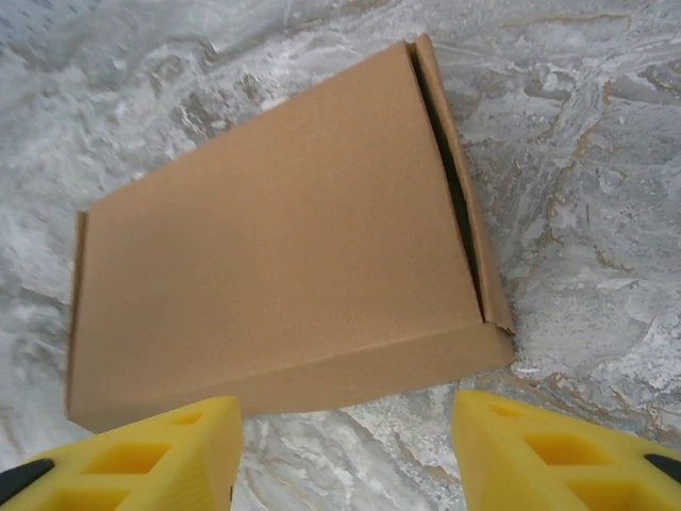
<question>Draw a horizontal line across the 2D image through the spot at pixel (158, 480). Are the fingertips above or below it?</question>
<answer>above</answer>
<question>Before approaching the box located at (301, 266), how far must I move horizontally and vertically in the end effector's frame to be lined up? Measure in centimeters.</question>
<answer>left 2.1 cm, down 2.3 cm</answer>
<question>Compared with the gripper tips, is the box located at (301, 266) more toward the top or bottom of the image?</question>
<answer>top</answer>
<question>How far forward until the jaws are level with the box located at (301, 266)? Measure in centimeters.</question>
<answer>12.0 cm</answer>
